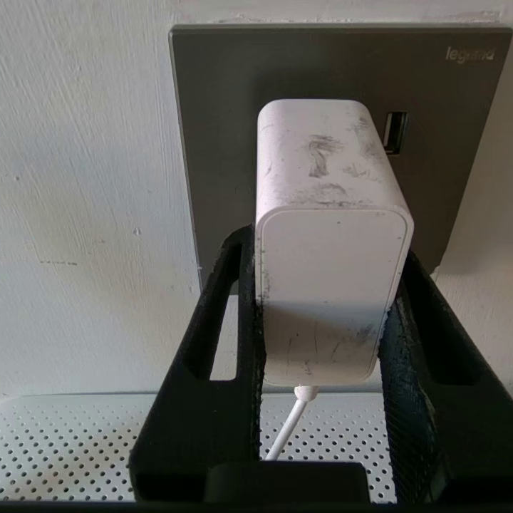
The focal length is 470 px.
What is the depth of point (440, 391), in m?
0.076
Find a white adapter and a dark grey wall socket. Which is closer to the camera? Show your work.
White adapter: pixel (333, 216), depth ≈ 8.7 cm
Dark grey wall socket: pixel (418, 70), depth ≈ 12.3 cm
Compare the depths: 8.7 < 12.3
Closer to the camera: white adapter
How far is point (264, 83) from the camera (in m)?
0.123
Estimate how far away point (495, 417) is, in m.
0.071
